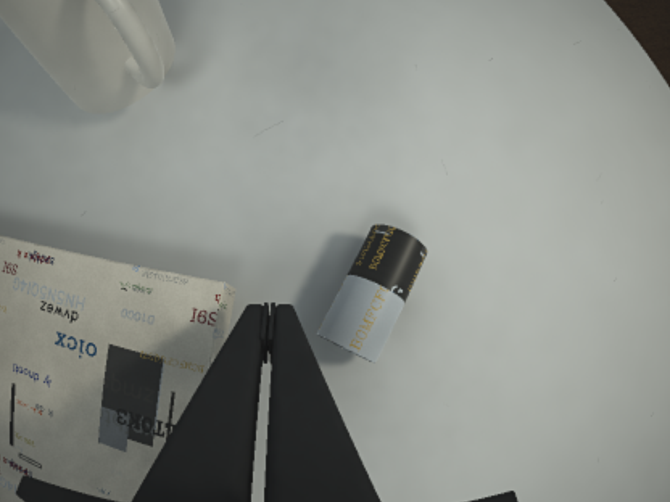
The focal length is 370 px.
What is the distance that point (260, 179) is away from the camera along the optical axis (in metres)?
0.166

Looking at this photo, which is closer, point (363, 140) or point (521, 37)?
point (363, 140)

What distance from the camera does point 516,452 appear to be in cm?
15.0

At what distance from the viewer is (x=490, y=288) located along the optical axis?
0.543 ft

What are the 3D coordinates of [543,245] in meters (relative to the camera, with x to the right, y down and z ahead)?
(0.110, -0.003, 0.173)

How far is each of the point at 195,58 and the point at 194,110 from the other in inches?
1.47

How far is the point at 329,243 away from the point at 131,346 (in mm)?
94

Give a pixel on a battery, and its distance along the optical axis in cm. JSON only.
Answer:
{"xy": [374, 292], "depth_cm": 13.4}

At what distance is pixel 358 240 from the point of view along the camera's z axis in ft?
0.539

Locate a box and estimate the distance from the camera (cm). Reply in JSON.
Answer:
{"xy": [36, 388], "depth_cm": 11.2}

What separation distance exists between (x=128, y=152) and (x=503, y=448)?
0.790 feet

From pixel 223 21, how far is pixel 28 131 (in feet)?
0.459

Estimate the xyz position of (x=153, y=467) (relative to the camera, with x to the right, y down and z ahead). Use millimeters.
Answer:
(-38, 47, 63)

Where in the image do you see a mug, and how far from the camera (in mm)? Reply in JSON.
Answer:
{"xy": [70, 12], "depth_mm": 97}

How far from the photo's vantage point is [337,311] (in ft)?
0.447

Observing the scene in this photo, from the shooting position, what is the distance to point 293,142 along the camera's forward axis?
0.563ft

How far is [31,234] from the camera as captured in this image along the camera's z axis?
0.149 metres

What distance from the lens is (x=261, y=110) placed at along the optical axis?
174 mm
